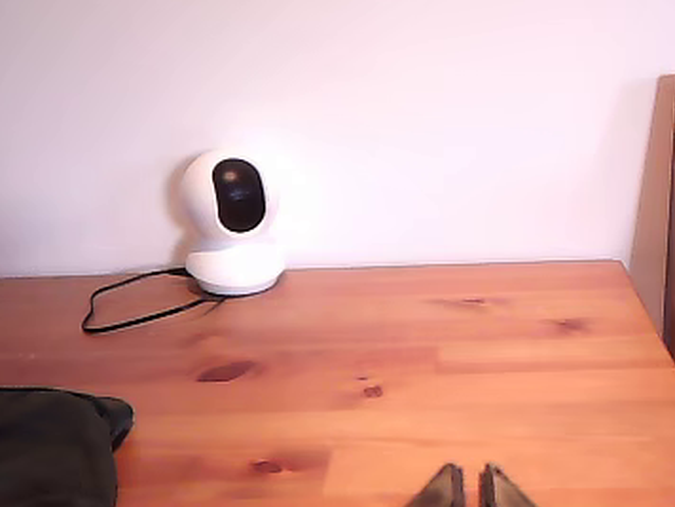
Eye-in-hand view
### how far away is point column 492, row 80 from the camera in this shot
It's 0.746 metres away.

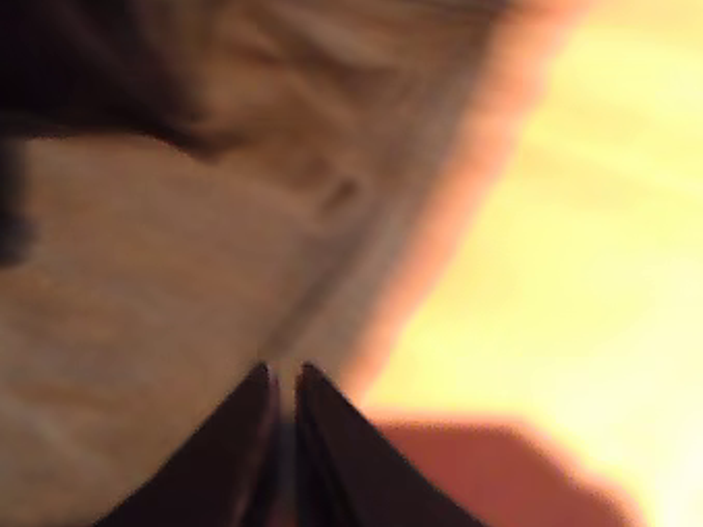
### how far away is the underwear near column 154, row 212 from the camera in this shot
It's 0.257 metres away.

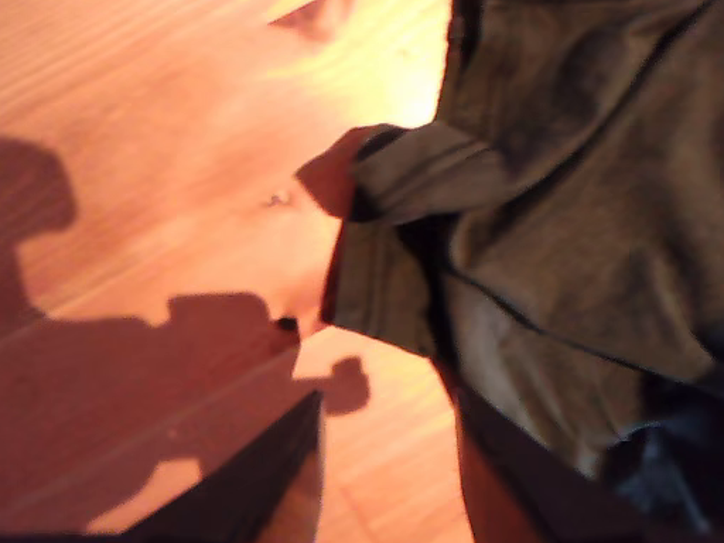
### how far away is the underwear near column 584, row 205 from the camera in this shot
It's 0.218 metres away.

